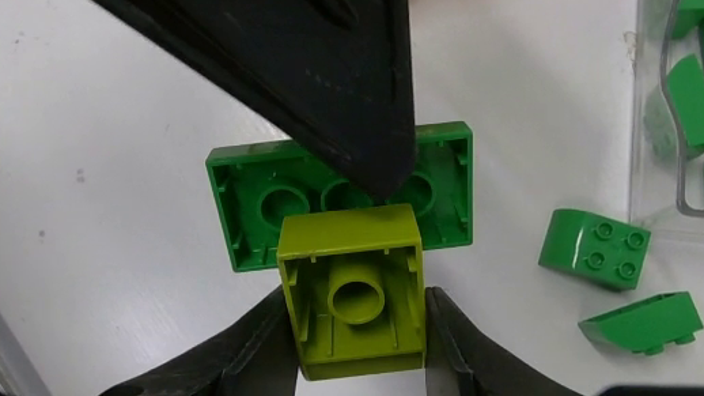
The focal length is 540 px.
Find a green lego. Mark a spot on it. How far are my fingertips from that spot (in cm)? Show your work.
Where the fingertips would meet: at (362, 297), depth ≈ 14.9 cm
Green lego: at (348, 263), depth ≈ 12.2 cm
Forward = object depth − fingertip depth = 12.2 − 14.9 = -2.7 cm
Right of the fingertips ≈ -0.2 cm
Down from the fingertips ≈ -1.1 cm
Total distance = √(forward² + right² + down²) = √((-2.7)² + (-0.2)² + (-1.1)²) = 2.9 cm
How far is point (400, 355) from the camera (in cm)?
13.2
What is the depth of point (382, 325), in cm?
13.0
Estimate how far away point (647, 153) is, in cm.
29.8
